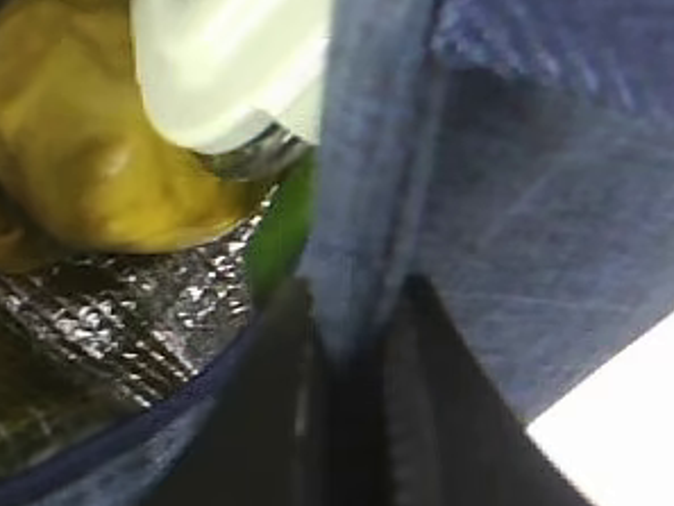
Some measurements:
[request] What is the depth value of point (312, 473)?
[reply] Approx. 8.5 cm
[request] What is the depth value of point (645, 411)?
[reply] Approx. 26.3 cm
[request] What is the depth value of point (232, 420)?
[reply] Approx. 9.0 cm
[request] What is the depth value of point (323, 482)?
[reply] Approx. 8.9 cm
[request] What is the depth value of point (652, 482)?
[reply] Approx. 26.5 cm
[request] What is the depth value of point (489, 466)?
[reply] Approx. 8.3 cm
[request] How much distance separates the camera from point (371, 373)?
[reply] Approx. 10.1 cm
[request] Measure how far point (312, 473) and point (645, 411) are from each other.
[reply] Approx. 19.3 cm
